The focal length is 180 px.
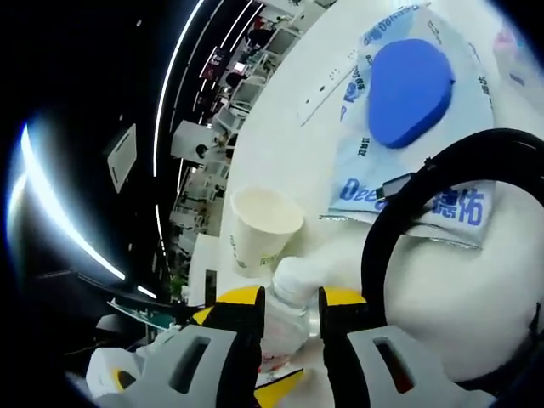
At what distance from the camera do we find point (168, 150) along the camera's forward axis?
4024mm

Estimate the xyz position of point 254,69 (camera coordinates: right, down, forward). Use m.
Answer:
(-0.537, -2.150, 2.167)

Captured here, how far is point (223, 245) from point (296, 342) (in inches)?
17.12

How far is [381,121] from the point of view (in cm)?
10.3

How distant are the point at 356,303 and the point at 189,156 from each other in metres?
5.161

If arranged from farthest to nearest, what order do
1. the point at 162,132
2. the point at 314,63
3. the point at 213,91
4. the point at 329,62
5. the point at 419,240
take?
1. the point at 162,132
2. the point at 213,91
3. the point at 314,63
4. the point at 329,62
5. the point at 419,240

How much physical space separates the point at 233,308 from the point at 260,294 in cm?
2.1

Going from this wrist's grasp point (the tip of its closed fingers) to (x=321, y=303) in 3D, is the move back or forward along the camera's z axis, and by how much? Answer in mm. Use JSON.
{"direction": "back", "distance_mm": 42}

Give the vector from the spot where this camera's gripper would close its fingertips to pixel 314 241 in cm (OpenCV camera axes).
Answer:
(1.3, -2.3, 3.5)

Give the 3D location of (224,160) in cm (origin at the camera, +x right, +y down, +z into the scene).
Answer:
(-112.3, -82.2, 294.2)

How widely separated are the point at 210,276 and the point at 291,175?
1815 millimetres

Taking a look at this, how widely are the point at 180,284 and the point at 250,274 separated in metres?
2.898

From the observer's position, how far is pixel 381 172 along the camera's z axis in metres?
0.098

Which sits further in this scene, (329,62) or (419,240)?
(329,62)

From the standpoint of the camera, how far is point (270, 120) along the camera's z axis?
40.6 cm

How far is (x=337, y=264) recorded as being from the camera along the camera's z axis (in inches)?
5.21

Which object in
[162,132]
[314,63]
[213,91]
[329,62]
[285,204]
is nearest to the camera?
[285,204]

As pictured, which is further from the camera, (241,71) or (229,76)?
(241,71)

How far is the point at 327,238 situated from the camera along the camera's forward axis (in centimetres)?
15.0

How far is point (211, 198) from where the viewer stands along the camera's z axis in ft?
13.922

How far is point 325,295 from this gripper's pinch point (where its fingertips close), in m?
0.038

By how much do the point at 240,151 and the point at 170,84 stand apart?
14.281ft

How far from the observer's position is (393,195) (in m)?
0.080

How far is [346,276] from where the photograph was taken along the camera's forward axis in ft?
0.397

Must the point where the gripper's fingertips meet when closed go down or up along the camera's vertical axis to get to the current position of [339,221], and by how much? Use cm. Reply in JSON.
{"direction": "up", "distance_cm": 4.4}

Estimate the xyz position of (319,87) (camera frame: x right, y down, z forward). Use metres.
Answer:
(0.047, -0.185, 0.232)

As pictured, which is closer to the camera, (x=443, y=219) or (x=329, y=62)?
(x=443, y=219)
